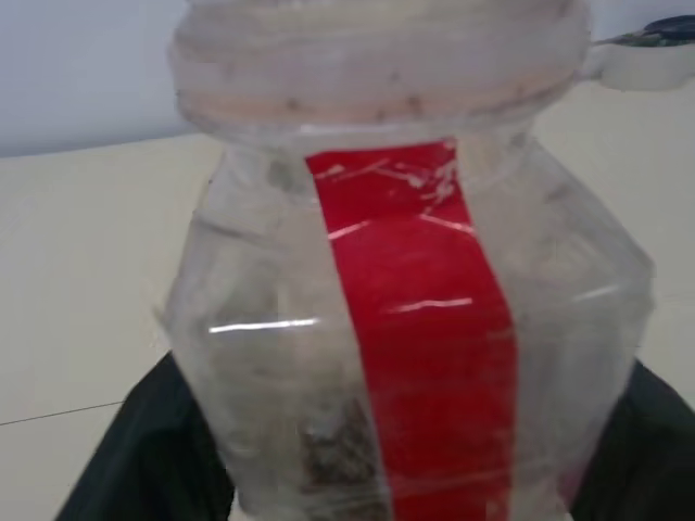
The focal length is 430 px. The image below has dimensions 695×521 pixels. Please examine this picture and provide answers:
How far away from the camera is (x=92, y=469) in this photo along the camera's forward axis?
0.060 meters

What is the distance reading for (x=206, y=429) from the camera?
2.63 inches

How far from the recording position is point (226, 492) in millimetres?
74

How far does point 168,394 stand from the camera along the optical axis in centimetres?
6.6

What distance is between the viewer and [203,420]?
0.067 m

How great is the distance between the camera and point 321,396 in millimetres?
69

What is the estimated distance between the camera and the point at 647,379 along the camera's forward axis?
0.071m

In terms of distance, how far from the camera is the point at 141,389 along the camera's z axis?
0.066 meters
